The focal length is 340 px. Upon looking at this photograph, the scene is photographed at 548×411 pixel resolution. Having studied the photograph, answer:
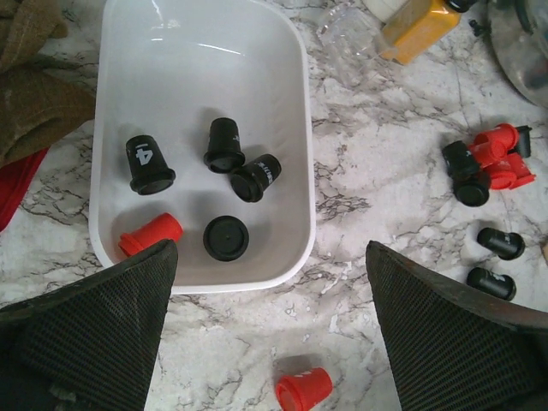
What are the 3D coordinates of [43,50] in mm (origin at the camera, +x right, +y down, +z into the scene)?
(-194, -132, 280)

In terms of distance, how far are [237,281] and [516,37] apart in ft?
1.583

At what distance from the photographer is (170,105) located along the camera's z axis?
1.002 feet

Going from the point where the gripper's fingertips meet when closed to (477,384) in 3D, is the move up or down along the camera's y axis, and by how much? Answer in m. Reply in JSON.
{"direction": "down", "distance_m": 0.018}

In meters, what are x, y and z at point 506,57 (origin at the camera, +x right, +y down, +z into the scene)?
(0.326, -0.208, 0.464)

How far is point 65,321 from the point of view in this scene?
73 millimetres

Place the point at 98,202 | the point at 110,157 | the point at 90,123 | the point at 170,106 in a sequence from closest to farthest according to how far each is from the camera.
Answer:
the point at 98,202
the point at 110,157
the point at 90,123
the point at 170,106

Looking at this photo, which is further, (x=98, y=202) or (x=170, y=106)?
(x=170, y=106)

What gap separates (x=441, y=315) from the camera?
3.21 inches

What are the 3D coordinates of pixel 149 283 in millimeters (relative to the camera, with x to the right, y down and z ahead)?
(-44, 27, 119)

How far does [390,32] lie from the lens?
39.9cm

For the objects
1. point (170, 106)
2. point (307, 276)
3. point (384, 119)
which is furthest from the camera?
point (384, 119)

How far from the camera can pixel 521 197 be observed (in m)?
0.464

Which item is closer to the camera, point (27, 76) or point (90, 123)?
point (27, 76)

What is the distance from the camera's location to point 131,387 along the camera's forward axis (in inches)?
4.12

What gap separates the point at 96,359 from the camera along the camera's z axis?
8.5 centimetres

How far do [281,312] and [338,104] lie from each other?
23.4 centimetres

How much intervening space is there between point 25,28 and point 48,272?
0.557ft

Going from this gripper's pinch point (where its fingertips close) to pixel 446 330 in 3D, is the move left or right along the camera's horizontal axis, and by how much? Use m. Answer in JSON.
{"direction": "right", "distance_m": 0.047}

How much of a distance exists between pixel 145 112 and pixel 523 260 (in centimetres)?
49.7

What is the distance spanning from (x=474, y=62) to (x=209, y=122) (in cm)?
40.8

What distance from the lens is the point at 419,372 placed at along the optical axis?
0.093 metres

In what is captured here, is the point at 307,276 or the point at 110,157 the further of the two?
the point at 307,276

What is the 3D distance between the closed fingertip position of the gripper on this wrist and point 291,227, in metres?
0.145

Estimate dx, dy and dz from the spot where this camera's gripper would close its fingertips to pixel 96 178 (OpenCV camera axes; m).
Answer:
(-0.109, -0.036, 0.067)

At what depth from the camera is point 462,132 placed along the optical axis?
44.5cm

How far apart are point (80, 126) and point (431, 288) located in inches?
11.08
